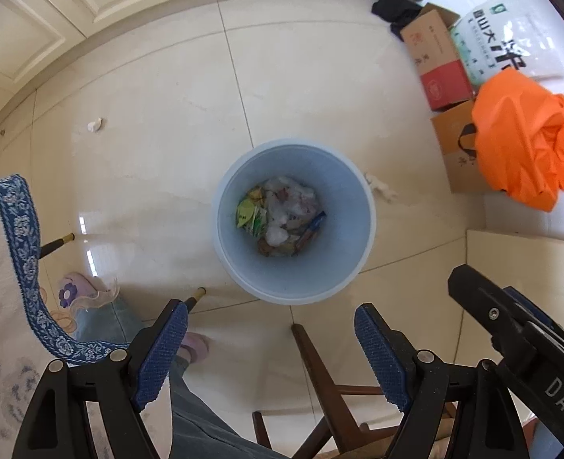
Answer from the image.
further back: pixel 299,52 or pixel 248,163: pixel 299,52
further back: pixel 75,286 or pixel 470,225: pixel 470,225
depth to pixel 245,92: 556 millimeters
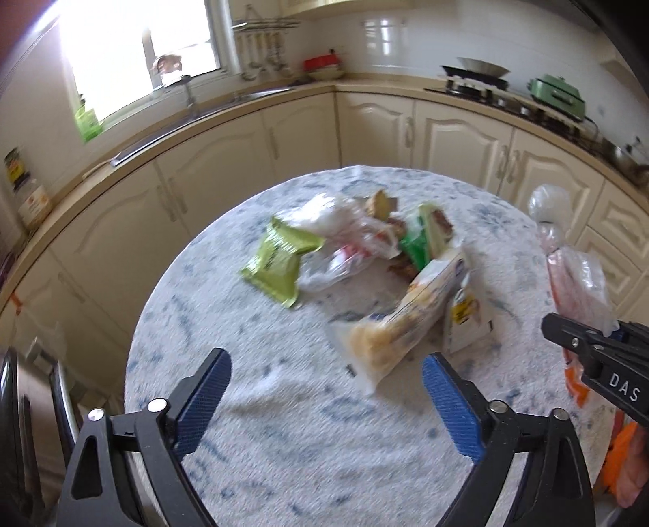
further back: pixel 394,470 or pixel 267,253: pixel 267,253
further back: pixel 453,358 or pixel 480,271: pixel 480,271
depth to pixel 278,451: 144 millimeters
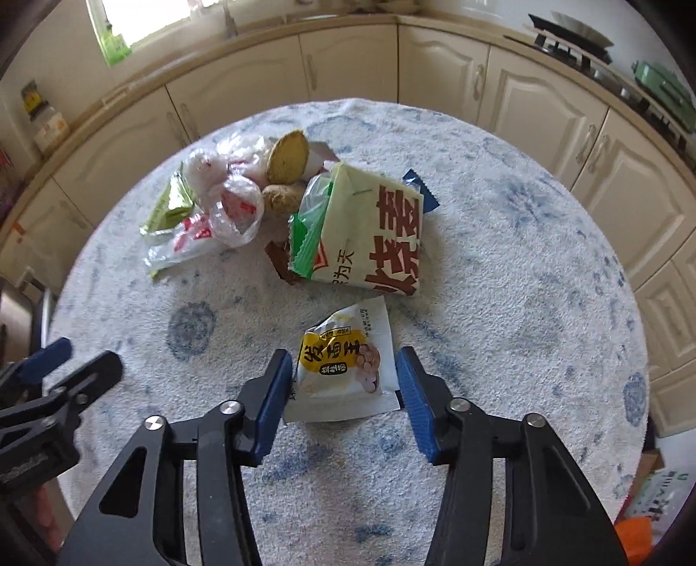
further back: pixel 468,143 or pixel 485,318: pixel 468,143
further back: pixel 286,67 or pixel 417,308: pixel 286,67
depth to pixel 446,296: 133 millimeters
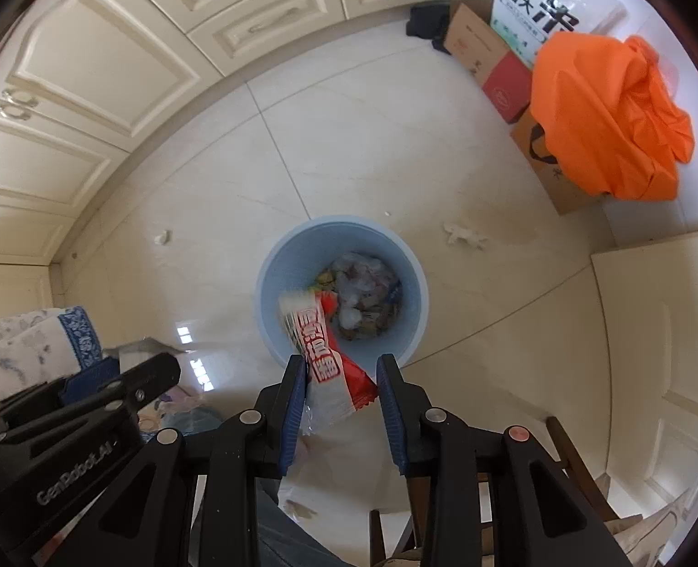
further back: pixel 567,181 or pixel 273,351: pixel 567,181
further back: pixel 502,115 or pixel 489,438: pixel 502,115
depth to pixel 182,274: 671 millimeters
